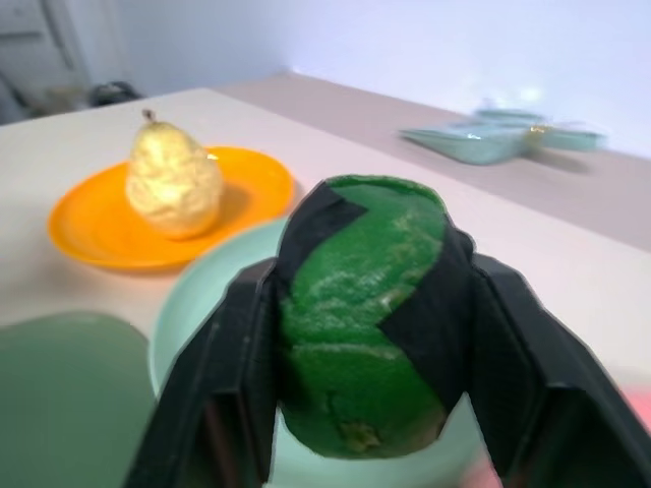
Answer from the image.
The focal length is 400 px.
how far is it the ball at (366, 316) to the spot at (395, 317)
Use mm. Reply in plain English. Roughly 5 mm in a straight line.
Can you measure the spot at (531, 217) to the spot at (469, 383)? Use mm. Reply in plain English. 299 mm or so.
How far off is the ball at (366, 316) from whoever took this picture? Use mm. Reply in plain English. Close to 66 mm.
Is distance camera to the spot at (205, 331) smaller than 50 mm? No
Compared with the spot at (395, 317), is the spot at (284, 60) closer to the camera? No
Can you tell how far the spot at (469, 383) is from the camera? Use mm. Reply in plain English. I'd say 77 mm.
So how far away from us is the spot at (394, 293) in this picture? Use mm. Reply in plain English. Roughly 66 mm.
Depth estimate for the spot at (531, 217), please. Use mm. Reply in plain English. Around 333 mm.
